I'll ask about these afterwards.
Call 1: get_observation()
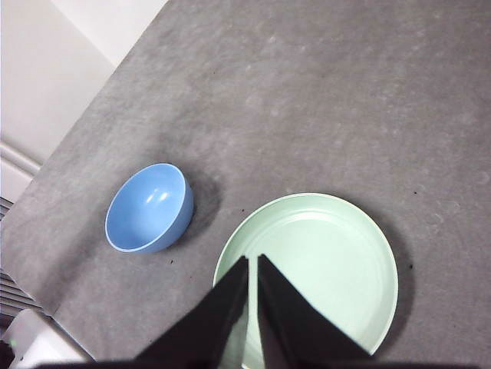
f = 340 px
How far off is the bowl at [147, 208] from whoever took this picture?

21.0 inches.

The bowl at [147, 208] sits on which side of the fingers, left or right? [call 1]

Left.

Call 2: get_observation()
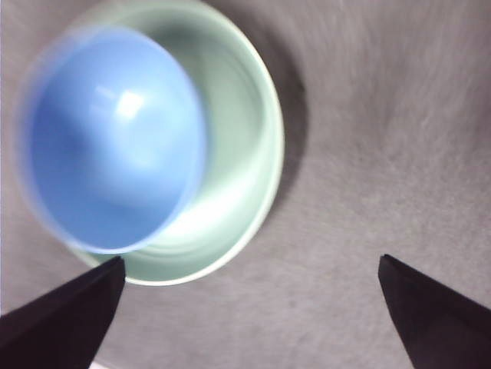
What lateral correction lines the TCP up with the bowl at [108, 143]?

4.5 inches left.

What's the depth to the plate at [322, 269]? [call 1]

14.9 inches.

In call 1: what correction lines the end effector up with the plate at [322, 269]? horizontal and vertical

3.0 inches right / 6.0 inches down.

